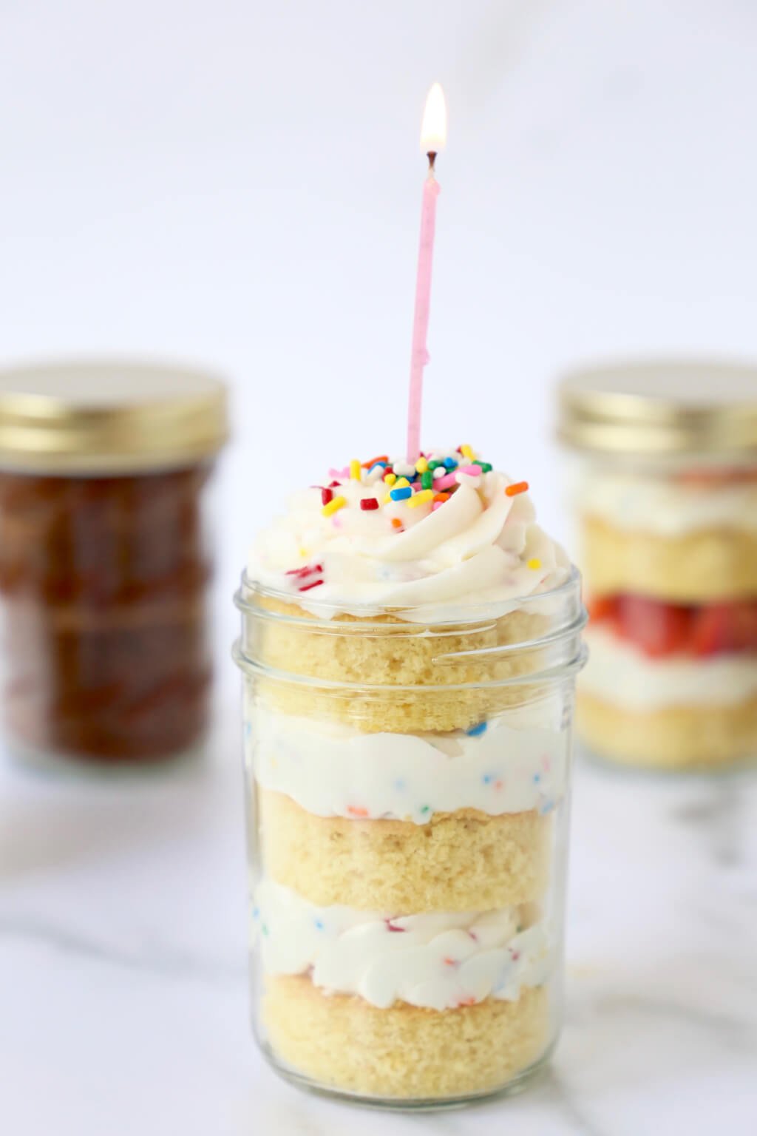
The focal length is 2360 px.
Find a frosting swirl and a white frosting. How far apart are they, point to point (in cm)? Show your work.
Frosting swirl: at (409, 540), depth ≈ 50.9 cm
White frosting: at (411, 766), depth ≈ 50.7 cm
Gap across the image ≈ 4.9 cm
Depth gap = 50.9 - 50.7 = 0.2 cm
Straight-line distance = √(gap across the image² + depth gap²) = √(4.9² + 0.2²) = 4.9 cm
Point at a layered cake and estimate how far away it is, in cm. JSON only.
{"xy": [409, 778], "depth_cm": 50.7}
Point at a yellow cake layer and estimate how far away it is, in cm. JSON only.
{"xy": [396, 669], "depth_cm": 50.7}
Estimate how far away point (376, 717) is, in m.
0.509
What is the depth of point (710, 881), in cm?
66.4
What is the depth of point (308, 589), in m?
0.513
